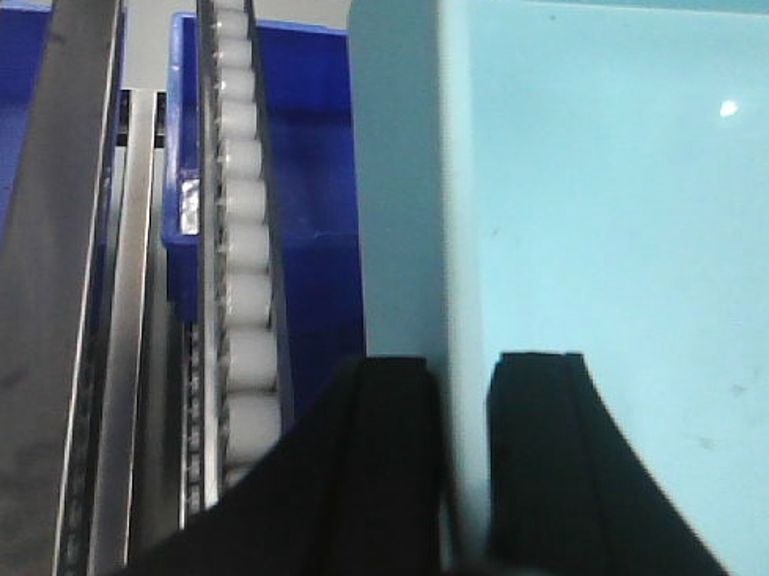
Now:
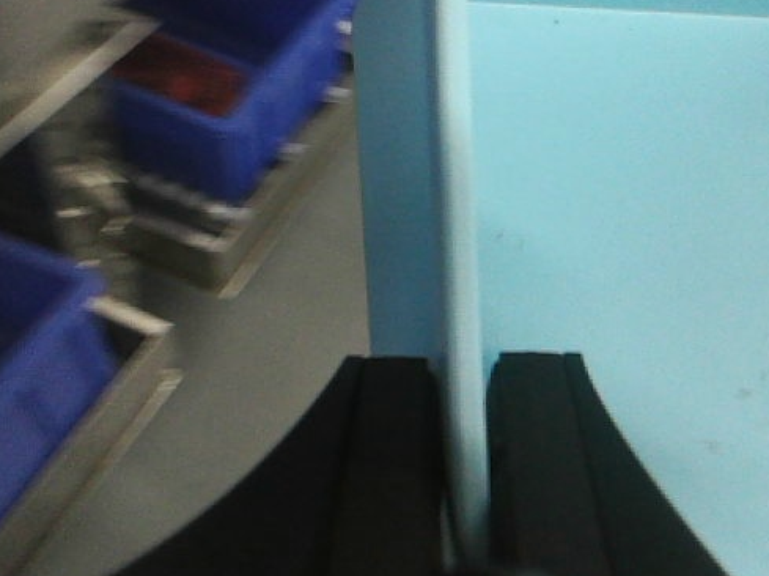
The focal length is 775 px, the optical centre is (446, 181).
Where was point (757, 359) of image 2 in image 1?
[755, 358]
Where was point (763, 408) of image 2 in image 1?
[761, 408]
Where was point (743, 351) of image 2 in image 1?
[741, 350]
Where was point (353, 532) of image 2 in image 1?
on the gripper
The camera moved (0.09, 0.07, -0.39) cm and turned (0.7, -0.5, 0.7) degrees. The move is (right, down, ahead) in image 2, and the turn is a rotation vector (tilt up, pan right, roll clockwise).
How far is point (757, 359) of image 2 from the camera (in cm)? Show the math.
Match in image 1: (755, 358)
Lens distortion: small
With the camera's turn undone = (755, 358) rotated by (-0.7, 0.5, -0.7) degrees = (766, 365)
Shift in x = 766 - 757 = 9 px, too small to triangulate
Depth ≈ 21.1 cm
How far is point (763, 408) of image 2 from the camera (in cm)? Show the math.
Match in image 1: (761, 408)
Lens distortion: small
With the camera's turn undone = (761, 408) rotated by (-0.7, 0.5, -0.7) degrees = (773, 415)
Shift in x = 773 - 763 = 10 px
Pixels from centre = 773 - 446 = 327 px
Depth = (focal length × move right - pixels from centre × move ahead) / shift = (775 × 0.09 - 327 × (-0.39)) / 10 = (69.75 - (-127.53)) / 10 = 197.28 / 10 = 19.7 cm
